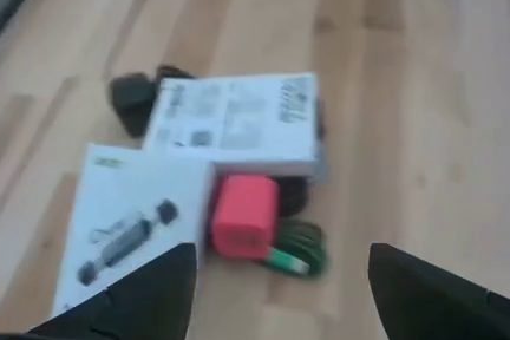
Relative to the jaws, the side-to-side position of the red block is 13 millimetres left.
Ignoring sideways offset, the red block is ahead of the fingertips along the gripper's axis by 102 millimetres.
